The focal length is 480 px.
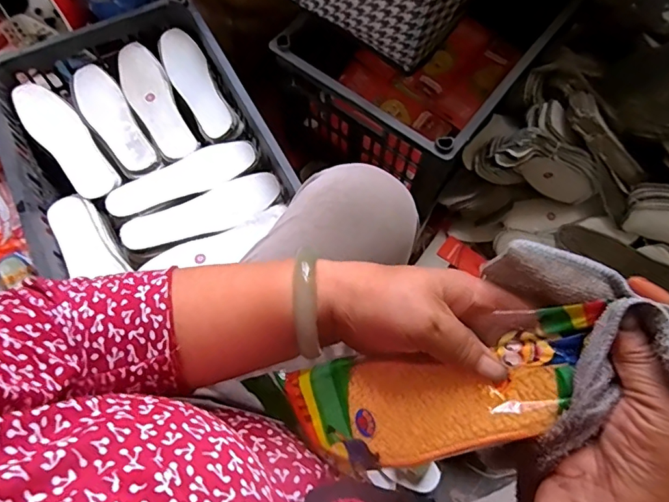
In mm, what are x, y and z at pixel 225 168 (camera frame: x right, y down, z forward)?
(-165, -125, 720)

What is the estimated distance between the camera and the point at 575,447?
0.259 meters

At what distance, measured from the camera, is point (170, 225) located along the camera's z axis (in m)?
0.683

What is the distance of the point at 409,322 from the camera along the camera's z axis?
26.3 cm

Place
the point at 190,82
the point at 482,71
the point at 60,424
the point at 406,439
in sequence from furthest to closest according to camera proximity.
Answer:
1. the point at 482,71
2. the point at 190,82
3. the point at 406,439
4. the point at 60,424

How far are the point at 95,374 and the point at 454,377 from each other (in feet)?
0.715

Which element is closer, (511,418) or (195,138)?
(511,418)

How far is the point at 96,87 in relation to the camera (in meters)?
0.775

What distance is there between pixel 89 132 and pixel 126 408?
2.144 feet

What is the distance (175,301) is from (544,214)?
2.535 ft

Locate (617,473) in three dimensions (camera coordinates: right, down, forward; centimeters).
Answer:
(14.0, 11.0, 23.8)

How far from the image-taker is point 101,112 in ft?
2.504

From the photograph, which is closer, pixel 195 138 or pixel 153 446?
pixel 153 446

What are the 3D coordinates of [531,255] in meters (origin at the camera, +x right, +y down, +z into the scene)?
(0.109, 0.002, 0.265)

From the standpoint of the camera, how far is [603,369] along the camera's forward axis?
25.7cm

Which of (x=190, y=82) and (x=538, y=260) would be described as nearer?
(x=538, y=260)

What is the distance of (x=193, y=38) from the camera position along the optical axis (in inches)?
31.73

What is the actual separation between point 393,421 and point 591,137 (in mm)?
713

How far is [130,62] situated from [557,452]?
0.821m

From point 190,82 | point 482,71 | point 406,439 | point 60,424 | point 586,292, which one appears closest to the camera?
point 60,424

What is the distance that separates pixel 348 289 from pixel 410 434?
99 millimetres

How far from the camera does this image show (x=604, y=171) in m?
0.836

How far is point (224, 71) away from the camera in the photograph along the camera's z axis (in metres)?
0.754
